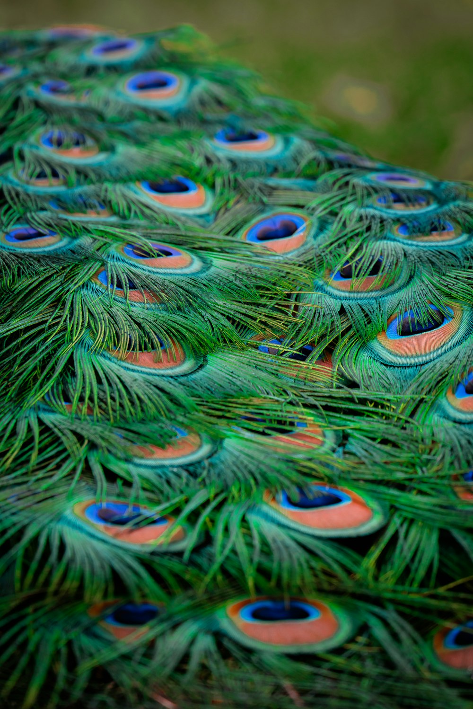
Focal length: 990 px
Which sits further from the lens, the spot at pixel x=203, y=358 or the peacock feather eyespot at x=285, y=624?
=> spot at pixel x=203, y=358
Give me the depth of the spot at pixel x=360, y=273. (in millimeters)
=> 325
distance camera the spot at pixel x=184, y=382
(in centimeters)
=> 29.0
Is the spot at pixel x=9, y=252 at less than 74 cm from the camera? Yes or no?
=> Yes.
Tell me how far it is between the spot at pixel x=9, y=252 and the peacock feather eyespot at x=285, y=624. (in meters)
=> 0.158
